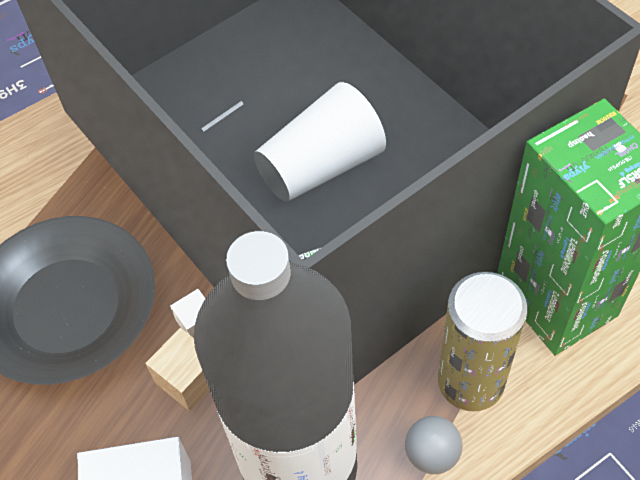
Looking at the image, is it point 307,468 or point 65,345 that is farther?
point 65,345

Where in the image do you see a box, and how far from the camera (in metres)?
(576, 225), 0.626 metres

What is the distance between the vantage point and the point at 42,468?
73.3 centimetres

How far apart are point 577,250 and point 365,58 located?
371 millimetres

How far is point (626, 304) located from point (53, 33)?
51.4 cm

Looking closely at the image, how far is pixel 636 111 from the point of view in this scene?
88.8 centimetres

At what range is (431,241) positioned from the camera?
2.155 ft

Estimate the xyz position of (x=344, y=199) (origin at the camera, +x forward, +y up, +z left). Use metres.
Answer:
(0.847, 0.036, -0.022)

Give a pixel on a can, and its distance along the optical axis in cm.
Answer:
(480, 340), 63.0 cm

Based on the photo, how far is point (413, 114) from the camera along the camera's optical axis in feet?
2.935

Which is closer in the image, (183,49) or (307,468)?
(307,468)

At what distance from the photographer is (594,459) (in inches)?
58.75

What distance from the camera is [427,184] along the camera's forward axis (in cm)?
58.9

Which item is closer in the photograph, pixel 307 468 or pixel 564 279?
pixel 307 468

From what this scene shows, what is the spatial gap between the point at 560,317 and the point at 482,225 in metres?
0.094

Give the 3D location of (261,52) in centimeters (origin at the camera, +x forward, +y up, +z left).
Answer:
(94.6, 18.7, 5.8)

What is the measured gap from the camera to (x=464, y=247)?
0.707 metres

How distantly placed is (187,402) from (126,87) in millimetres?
249

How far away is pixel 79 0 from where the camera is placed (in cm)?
83.2
